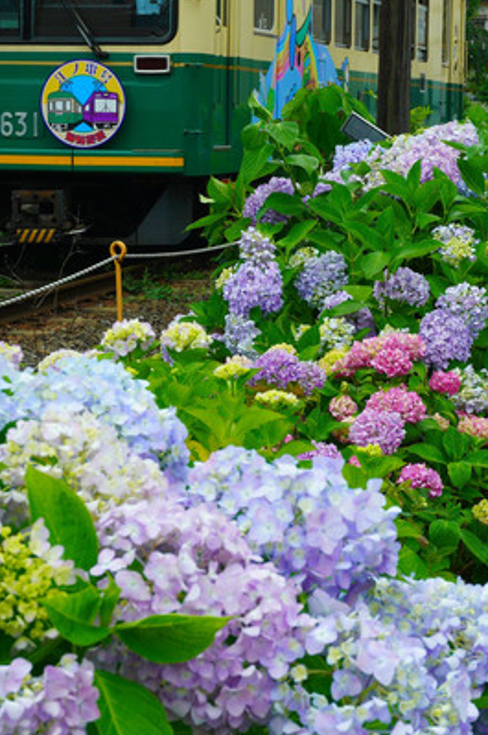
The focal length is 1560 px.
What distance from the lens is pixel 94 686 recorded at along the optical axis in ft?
4.50

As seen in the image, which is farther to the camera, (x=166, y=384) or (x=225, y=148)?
(x=225, y=148)

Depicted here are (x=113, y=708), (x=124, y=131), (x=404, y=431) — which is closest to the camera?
(x=113, y=708)

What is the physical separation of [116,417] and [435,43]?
59.7ft

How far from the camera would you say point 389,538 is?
1.60 m

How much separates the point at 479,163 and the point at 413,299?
0.66 m

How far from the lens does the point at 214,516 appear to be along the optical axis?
1540mm

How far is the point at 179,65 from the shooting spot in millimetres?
10225

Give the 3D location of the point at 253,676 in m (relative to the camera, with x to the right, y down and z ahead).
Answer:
(0.01, 0.29, 1.47)

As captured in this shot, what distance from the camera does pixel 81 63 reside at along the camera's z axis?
34.0 feet

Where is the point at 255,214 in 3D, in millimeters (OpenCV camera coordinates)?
(32, -444, 4526)

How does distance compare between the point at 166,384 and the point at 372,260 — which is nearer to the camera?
the point at 166,384

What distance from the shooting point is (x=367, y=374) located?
3.78 m

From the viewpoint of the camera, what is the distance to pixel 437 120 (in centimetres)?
1987

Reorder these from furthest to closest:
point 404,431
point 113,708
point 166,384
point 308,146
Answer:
point 308,146, point 404,431, point 166,384, point 113,708

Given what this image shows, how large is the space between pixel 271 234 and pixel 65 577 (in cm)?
303

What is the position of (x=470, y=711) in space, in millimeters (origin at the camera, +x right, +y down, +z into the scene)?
(213, 323, 1489)

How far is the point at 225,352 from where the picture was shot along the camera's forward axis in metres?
4.37

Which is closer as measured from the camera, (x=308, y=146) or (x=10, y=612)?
(x=10, y=612)

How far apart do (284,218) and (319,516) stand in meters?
2.97

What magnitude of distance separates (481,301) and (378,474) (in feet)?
4.17

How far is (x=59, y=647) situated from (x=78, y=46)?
9288mm

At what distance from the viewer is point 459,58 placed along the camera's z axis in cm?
2181
